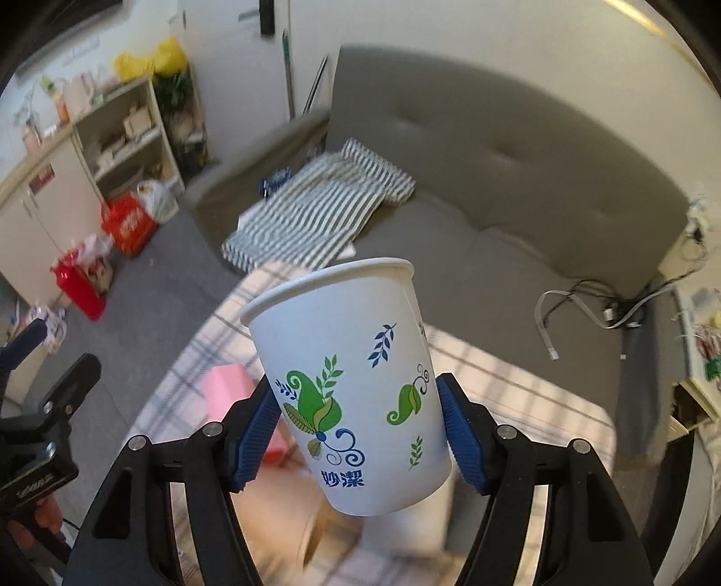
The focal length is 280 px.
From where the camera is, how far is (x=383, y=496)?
8.1 centimetres

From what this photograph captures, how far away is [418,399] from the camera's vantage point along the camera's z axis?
88 mm

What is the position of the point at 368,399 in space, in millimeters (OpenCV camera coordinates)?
(3, 30, 82)

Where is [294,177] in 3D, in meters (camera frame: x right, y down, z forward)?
(-0.180, -0.342, 0.692)

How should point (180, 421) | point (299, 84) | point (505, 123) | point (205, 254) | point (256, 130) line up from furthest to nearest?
point (256, 130)
point (205, 254)
point (299, 84)
point (505, 123)
point (180, 421)

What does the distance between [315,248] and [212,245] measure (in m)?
0.352

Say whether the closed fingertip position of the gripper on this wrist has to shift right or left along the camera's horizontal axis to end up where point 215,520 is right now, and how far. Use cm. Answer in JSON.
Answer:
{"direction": "left", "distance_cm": 3.3}

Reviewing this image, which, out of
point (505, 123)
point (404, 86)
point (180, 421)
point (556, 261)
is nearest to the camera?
point (180, 421)

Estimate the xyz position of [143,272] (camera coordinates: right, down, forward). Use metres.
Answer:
(-1.001, -0.141, 0.992)

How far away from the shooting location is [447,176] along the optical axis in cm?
69.6

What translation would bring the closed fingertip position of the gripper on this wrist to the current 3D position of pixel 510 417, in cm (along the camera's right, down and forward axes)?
(16.9, 9.3, 13.3)

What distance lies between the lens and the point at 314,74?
742 mm

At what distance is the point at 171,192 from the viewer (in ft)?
3.918

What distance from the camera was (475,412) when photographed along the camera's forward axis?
8.4cm

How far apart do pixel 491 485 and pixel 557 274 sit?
79.9cm

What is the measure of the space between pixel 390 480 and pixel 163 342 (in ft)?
3.417

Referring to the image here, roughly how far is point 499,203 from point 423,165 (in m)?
0.241

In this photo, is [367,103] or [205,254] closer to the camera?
[367,103]

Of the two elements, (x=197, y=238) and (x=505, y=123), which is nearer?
(x=505, y=123)

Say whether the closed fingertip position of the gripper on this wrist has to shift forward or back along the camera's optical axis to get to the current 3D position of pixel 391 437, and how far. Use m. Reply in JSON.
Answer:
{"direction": "back", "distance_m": 0.047}

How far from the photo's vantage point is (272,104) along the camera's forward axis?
97.7 cm

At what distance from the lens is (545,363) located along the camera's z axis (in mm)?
503

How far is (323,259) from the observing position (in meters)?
0.617

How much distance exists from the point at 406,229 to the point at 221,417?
626 mm

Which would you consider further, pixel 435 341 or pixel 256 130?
pixel 256 130

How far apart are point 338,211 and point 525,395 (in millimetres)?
565

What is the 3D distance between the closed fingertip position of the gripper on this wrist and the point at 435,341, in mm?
204
